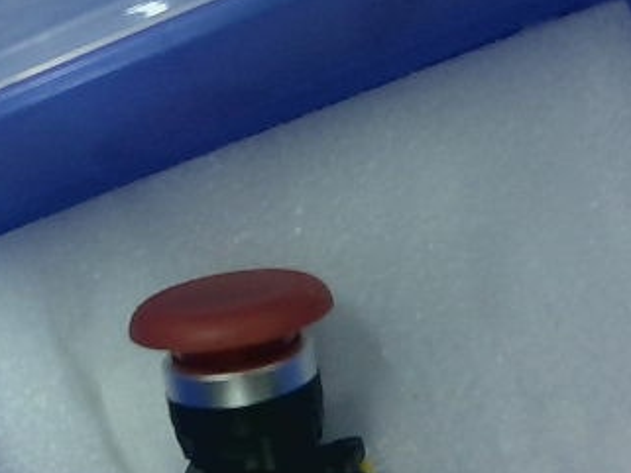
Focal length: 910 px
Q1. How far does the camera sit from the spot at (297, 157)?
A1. About 19.1 centimeters.

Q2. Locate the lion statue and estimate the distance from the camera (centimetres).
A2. Lion statue not visible.

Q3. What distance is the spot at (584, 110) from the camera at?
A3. About 19.3 centimeters.

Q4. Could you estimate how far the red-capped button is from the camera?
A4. About 15.8 centimeters.

